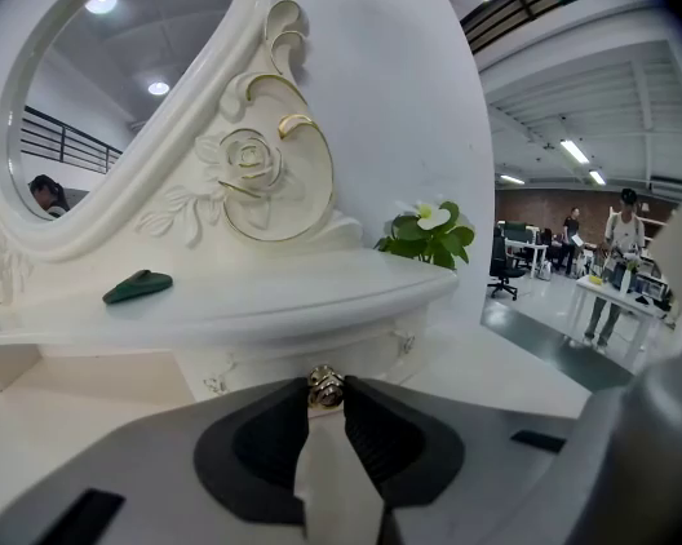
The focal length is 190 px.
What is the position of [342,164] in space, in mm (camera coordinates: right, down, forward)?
(4, -139, 237)

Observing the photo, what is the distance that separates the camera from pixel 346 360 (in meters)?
0.110

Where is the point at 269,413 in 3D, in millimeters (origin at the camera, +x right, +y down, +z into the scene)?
(-26, 54, 60)

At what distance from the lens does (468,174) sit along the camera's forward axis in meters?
0.302

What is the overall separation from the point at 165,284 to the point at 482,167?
490 mm

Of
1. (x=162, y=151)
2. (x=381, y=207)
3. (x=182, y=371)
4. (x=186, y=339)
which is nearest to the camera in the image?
(x=186, y=339)

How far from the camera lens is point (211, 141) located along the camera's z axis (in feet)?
0.481

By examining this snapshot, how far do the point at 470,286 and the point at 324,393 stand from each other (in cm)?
37.7

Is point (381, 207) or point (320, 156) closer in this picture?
point (320, 156)

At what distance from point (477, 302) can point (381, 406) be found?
0.411 meters

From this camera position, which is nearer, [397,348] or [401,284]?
[401,284]

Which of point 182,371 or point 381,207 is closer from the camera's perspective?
point 182,371

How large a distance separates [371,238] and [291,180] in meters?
0.133

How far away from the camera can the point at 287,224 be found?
18.8 cm

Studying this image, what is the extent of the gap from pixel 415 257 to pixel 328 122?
202 millimetres

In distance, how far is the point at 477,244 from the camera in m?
0.339

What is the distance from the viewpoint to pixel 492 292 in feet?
10.249

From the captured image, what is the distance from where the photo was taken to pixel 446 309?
345 mm

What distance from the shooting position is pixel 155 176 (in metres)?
0.131

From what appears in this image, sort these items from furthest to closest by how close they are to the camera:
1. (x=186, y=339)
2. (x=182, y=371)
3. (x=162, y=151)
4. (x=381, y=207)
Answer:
(x=381, y=207) > (x=162, y=151) > (x=182, y=371) > (x=186, y=339)

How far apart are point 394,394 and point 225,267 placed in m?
0.178

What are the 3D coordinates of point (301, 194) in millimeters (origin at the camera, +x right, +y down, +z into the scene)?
(-39, -79, 188)

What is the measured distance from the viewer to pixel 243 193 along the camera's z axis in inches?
6.12
